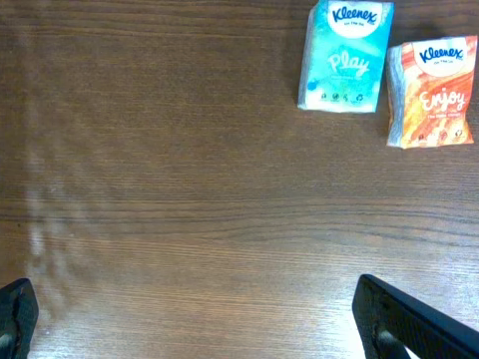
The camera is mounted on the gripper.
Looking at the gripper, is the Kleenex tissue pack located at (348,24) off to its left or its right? right
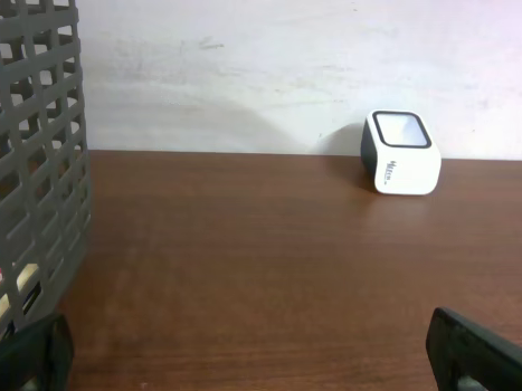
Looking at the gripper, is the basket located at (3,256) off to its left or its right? left
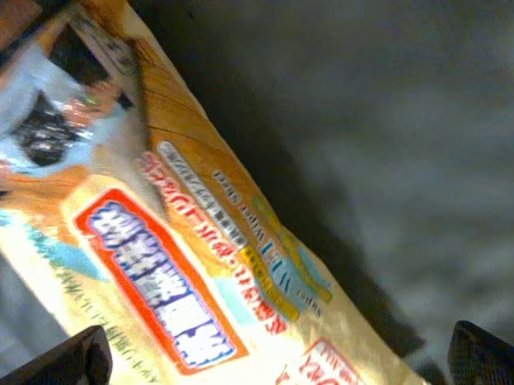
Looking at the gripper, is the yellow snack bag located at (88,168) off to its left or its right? left
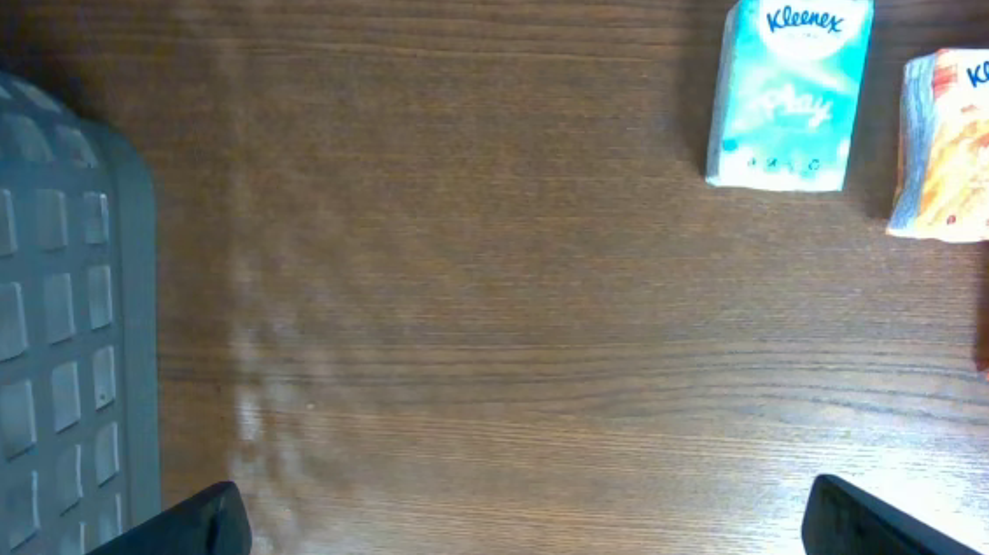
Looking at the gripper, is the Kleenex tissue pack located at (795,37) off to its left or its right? right
